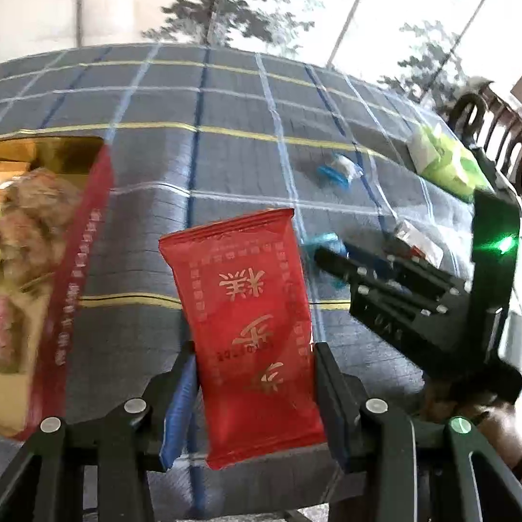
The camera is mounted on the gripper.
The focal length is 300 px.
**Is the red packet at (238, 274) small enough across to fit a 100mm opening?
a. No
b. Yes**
b

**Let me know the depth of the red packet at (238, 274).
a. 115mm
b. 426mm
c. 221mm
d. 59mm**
a

